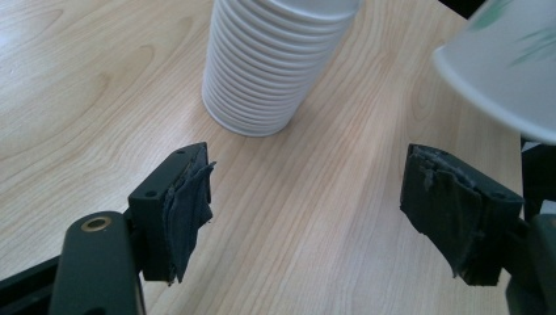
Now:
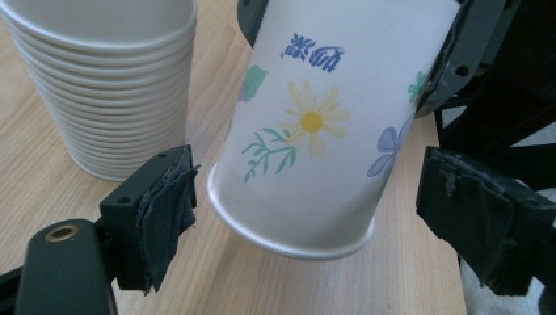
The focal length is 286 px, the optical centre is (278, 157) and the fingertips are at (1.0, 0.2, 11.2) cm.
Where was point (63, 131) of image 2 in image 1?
[209, 69]
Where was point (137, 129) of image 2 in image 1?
[278, 89]
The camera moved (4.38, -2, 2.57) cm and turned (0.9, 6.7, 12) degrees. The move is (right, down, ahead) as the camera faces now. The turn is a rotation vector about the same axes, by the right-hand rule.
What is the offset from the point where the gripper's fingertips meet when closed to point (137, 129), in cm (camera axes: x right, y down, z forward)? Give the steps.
Same point in image 1: (278, 89)
Lens distortion: small
With the camera's turn undone = (278, 89) rotated by (-0.9, -6.7, -12) degrees = (231, 98)
Shift in x = 231 − 137 = 94 px
Pixels from centre = 231 − 278 = -47 px
Depth = (focal length × move right − pixels from centre × move ahead) / shift = (286 × 4.38 − (-47) × 2.57) / 94 = (1252.68 − (-120.79)) / 94 = 1373.47 / 94 = 14.6 cm
Right of the camera = (x − centre x) × depth / focal length = (137 − 278) × 14.6 / 286 = -7.2 cm
Down from the camera = (y − centre y) × depth / focal length = (129 − 157) × 14.6 / 286 = -1.4 cm
Offset = (right, down, depth) − fingertips = (-7.2, -1.4, 14.6) − (1.0, 0.2, 11.2) = (-8.2, -1.6, 3.4) cm
Between the fingers? no
